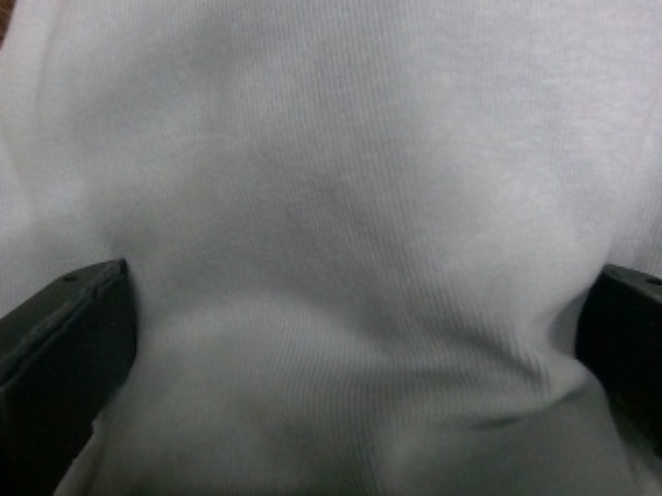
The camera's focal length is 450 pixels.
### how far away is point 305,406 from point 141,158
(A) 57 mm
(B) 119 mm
(A)

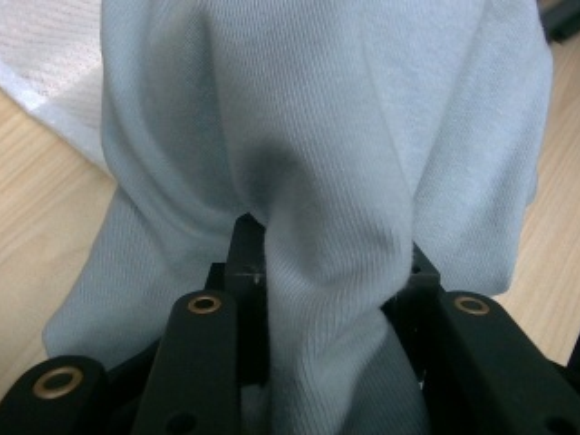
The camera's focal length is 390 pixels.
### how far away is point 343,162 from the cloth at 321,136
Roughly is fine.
7 mm

